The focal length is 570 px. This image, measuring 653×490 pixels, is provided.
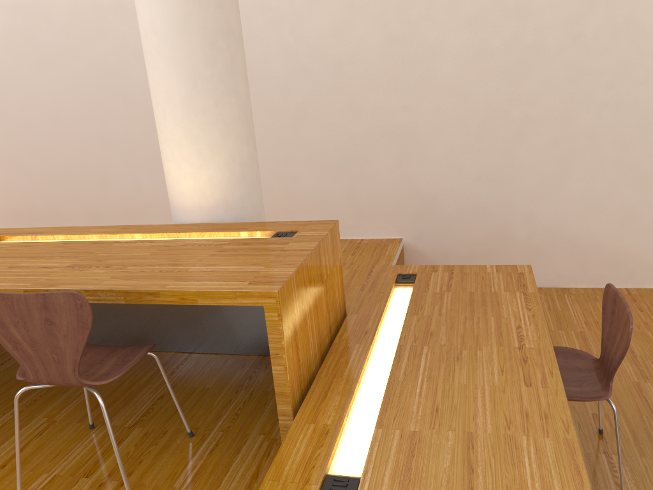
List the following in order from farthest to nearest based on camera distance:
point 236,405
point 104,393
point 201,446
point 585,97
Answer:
point 585,97 → point 104,393 → point 236,405 → point 201,446

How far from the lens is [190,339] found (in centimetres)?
259

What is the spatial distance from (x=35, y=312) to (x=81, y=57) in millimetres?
3360

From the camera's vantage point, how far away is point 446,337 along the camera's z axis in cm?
203

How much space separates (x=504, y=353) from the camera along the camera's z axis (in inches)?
74.4

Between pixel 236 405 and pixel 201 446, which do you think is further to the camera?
pixel 236 405

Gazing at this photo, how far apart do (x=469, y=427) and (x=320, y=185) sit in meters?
2.79

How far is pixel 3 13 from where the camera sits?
432 cm

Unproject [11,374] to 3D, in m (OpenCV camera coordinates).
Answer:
(-1.43, 0.59, 2.57)

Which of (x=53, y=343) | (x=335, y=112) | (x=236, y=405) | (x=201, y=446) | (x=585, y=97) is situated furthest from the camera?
(x=335, y=112)

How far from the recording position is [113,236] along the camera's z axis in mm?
2390

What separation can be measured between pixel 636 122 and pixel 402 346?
2.49 metres

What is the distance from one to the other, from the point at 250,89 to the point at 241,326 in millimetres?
2123

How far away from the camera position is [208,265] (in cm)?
185

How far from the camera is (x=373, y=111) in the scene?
12.7 ft

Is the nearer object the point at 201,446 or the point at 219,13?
the point at 201,446

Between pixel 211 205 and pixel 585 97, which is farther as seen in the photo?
pixel 585 97

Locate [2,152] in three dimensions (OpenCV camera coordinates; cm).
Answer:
(-269, -77, 470)

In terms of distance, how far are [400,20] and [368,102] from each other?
1.82 feet

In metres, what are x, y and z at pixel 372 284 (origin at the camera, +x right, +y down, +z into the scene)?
(0.21, 0.18, 2.60)

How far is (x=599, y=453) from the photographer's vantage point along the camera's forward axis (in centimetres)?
227

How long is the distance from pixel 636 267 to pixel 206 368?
2912 mm

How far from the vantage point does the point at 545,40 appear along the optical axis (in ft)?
11.4
